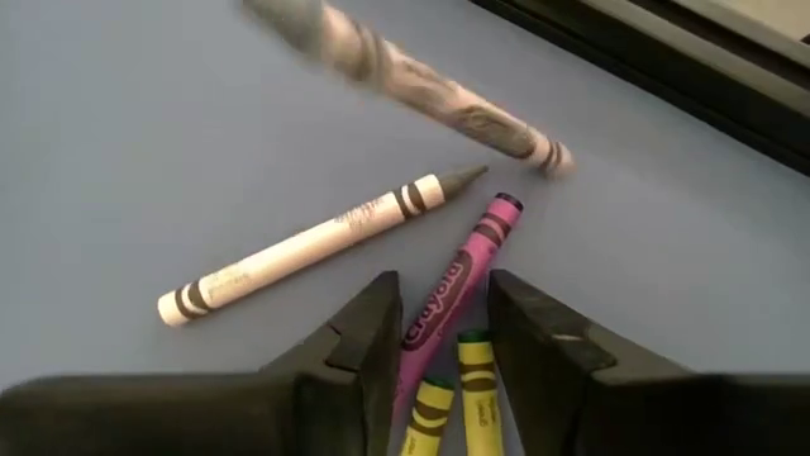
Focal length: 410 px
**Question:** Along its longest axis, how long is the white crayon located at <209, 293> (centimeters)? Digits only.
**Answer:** 9.2

